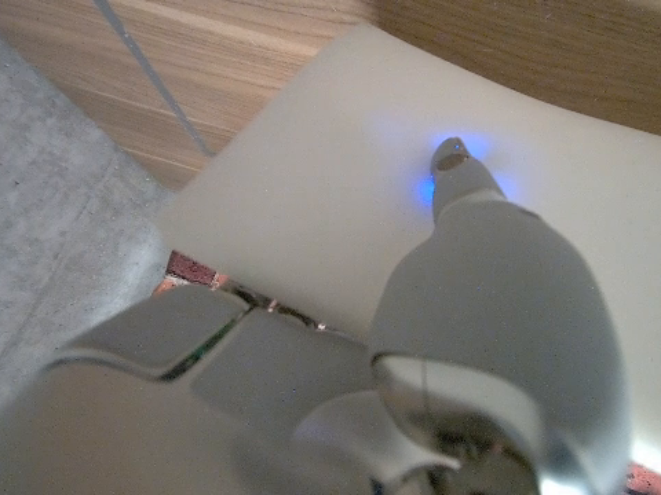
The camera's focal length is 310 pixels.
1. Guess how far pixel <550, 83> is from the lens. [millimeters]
~252 mm.
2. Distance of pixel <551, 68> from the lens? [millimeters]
~241 mm.
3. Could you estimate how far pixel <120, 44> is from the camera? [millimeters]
~414 mm.
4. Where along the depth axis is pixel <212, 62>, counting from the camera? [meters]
~0.385 m.
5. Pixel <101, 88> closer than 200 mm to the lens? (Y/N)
N.
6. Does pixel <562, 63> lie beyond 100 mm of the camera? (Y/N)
Y.
